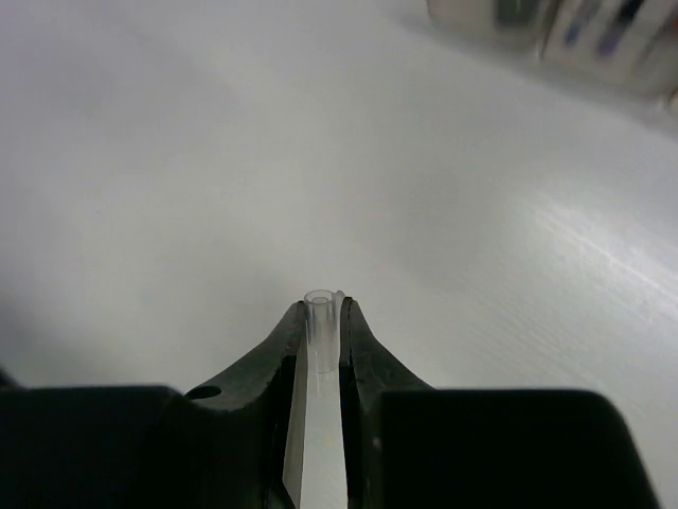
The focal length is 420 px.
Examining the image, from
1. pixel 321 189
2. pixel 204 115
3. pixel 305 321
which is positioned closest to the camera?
pixel 305 321

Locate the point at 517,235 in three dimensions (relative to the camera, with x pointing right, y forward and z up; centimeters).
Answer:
(11.1, 26.2, 1.4)

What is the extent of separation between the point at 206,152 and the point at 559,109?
0.251 meters

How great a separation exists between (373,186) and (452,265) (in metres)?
0.076

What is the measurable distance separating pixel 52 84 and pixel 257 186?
230 millimetres

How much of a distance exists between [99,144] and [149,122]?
0.172 feet

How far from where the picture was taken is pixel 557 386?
25.0 cm

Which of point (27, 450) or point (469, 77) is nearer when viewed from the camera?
point (27, 450)

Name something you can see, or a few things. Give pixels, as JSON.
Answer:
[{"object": "thin clear tube", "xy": [322, 334]}]

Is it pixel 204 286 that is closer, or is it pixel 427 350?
pixel 427 350

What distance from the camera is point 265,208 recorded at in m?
0.308

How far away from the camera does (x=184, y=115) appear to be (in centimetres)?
33.2

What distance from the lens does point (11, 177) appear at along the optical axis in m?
0.376

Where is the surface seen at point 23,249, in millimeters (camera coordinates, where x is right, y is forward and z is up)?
(-280, 365, 7)

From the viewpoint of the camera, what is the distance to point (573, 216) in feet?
0.836

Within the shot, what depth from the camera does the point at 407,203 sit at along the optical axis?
0.282m

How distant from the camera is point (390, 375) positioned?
0.269 feet

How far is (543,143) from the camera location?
263 millimetres
